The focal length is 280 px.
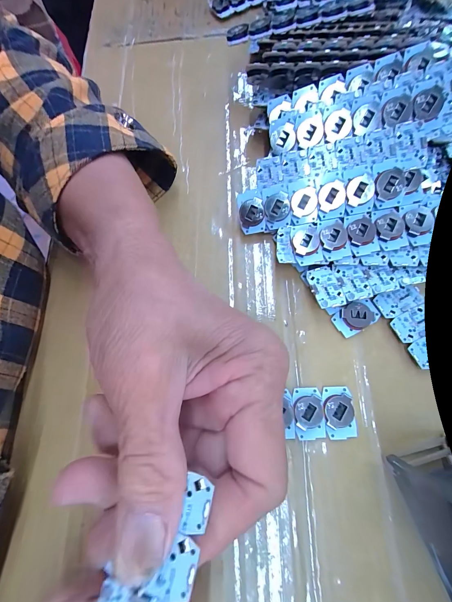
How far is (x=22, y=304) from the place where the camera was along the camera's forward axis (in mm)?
191

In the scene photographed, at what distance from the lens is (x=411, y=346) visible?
0.588 feet

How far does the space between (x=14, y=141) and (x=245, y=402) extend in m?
0.209

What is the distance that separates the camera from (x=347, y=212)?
0.195m

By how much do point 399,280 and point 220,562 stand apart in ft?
0.651

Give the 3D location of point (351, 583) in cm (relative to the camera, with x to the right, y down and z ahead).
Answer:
(6.6, 14.9, 15.0)

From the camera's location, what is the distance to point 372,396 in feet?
0.591

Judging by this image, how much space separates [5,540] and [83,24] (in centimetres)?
84.0

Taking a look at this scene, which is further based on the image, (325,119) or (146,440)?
(325,119)

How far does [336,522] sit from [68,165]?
24.8 centimetres

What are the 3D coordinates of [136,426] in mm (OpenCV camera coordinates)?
(-30, 42, 95)

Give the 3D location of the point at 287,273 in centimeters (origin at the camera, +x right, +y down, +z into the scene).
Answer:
(4.5, -2.0, 20.6)

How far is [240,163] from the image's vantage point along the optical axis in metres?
0.239

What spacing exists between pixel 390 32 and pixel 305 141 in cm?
10.2

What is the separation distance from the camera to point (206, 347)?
0.357 ft

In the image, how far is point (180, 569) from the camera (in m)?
0.094

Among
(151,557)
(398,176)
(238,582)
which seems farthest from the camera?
(398,176)

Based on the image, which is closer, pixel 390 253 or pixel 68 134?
pixel 68 134

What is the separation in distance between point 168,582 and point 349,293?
0.540 ft

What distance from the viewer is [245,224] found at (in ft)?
0.681

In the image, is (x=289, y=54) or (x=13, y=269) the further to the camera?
(x=289, y=54)

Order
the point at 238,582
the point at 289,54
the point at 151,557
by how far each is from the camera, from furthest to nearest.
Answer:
the point at 289,54 > the point at 238,582 > the point at 151,557

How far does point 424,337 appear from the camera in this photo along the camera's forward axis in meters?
0.180
